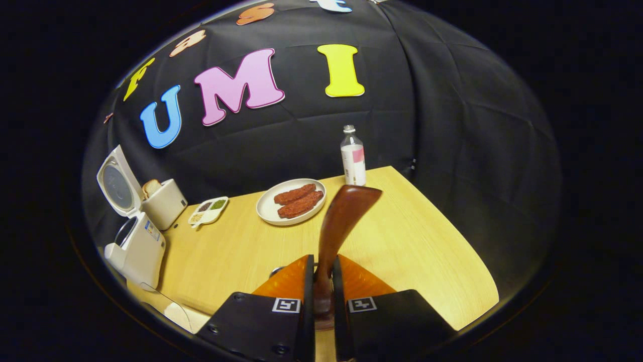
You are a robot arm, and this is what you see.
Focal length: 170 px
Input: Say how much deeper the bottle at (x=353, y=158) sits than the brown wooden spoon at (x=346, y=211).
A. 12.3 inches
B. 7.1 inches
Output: A
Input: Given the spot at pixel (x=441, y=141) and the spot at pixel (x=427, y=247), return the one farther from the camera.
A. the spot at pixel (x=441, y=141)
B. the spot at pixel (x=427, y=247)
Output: A
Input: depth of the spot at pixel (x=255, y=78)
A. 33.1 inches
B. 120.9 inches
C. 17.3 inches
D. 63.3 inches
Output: C
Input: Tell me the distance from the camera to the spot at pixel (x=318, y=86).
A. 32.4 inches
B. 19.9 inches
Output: B
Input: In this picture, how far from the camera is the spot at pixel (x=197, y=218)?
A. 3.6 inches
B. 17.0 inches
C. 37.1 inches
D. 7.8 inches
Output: B
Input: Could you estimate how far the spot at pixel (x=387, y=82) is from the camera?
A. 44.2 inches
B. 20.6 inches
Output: B
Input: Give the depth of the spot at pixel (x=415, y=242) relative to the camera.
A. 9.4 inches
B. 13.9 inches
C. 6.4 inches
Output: A
